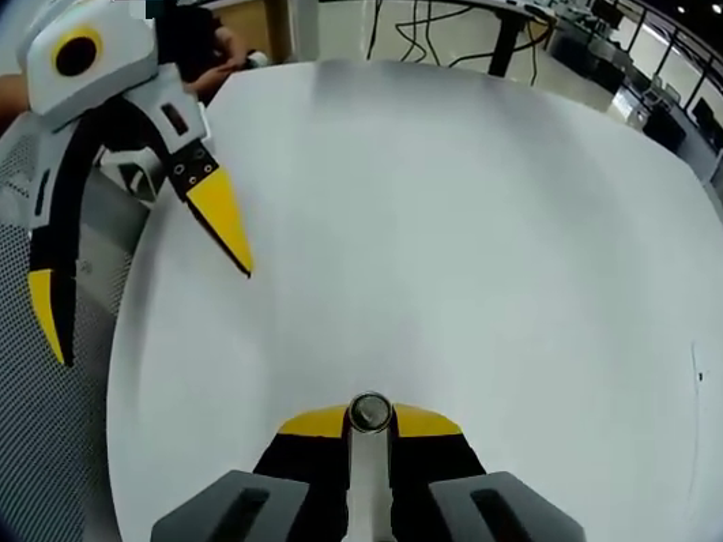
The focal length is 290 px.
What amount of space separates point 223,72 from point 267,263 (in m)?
0.692

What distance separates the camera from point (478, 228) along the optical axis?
0.199 metres

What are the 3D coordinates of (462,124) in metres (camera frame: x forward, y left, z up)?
(0.265, -0.106, 0.156)

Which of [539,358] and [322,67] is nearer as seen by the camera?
[539,358]

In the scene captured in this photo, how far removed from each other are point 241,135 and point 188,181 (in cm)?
18.0

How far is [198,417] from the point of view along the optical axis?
0.439 ft

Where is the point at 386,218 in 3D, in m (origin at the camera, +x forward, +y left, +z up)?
(0.201, -0.017, 0.037)

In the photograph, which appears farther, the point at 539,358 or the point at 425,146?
the point at 425,146

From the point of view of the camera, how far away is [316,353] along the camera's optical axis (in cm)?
15.6

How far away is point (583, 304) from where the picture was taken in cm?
17.1

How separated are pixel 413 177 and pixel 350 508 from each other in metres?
0.232

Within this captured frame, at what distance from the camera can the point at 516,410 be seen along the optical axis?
139 millimetres

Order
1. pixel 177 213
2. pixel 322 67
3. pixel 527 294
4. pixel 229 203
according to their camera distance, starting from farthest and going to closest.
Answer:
pixel 322 67
pixel 177 213
pixel 527 294
pixel 229 203

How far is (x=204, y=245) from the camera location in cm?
18.9

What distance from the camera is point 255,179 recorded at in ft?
0.721

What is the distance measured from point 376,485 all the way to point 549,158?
0.336m

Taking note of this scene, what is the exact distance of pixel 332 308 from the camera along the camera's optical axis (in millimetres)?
169

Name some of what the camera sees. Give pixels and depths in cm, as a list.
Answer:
- metal pin (372, 414): 11.0 cm
